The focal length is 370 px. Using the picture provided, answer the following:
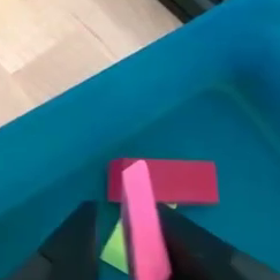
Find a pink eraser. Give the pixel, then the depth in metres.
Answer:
(142, 243), 0.085 metres

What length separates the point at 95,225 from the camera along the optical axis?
8.6cm

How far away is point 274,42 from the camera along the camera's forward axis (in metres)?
0.18

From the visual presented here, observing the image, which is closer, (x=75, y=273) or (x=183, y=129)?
(x=75, y=273)

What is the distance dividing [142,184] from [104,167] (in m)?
0.08

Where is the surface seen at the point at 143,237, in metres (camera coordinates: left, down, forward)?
(-0.001, 0.023, 0.086)

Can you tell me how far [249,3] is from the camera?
159 mm

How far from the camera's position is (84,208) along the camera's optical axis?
0.316 feet

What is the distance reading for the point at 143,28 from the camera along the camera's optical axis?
0.22m

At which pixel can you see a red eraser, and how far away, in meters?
(176, 182), 0.169 meters

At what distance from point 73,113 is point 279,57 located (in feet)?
0.34

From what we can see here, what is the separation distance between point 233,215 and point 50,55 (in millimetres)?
125

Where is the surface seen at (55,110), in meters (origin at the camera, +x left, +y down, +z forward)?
(0.029, -0.010, 0.126)

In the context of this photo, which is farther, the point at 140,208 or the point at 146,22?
the point at 146,22

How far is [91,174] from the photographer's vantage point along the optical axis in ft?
0.58

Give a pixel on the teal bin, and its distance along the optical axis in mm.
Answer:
(269, 101), 201 mm

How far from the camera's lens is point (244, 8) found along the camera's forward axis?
160 millimetres

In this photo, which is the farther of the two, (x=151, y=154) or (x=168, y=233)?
(x=151, y=154)

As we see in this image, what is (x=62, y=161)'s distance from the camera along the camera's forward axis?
0.17m

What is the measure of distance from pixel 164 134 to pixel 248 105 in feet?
0.17
